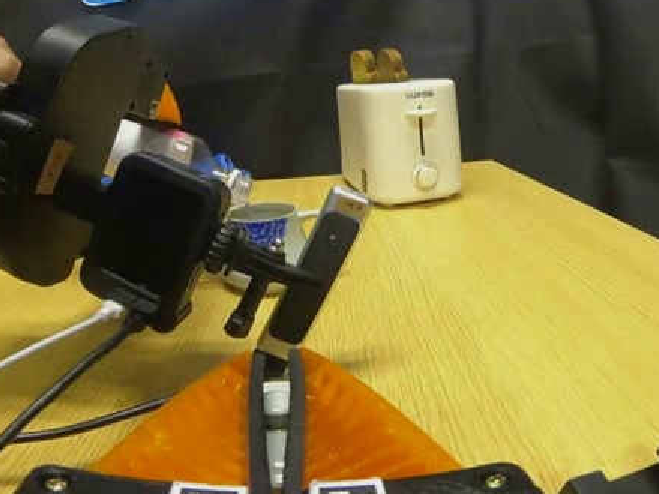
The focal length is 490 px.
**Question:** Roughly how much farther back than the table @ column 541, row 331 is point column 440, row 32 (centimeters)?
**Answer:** Point column 440, row 32 is 44.7 centimetres farther back.

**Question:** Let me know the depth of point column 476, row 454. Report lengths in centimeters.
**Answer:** About 18.1 centimetres.

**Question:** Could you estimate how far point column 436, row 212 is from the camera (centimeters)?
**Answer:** 53.4 centimetres or so.

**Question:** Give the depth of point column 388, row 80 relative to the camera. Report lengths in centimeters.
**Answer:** I'd estimate 58.4 centimetres.

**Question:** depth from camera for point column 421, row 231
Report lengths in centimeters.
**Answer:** Roughly 47.8 centimetres.

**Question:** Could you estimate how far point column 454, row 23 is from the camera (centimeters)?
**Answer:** I'd say 71.2 centimetres.

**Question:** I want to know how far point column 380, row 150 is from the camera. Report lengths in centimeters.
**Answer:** Around 55.4 centimetres.

